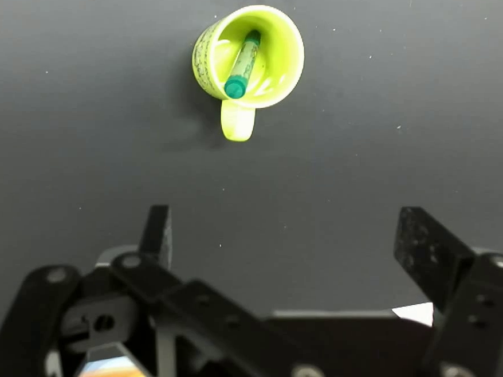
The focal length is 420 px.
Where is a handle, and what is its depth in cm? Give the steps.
Location: (244, 120)
Opposite edges: (234, 140), (239, 105)
Size in pixels = √((239 - 234)² + (140 - 105)²) = 35 px
Real size ≈ 3.5 cm
Distance from the camera = focal length · real size / size in pixels = 420 · 3.5 / 35 = 42.0 cm
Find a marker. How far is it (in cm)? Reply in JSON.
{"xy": [236, 83], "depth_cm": 35.1}
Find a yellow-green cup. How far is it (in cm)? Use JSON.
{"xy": [280, 58], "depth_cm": 41.4}
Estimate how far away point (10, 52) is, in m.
0.410
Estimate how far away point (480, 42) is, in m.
0.518
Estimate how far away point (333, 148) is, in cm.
50.8
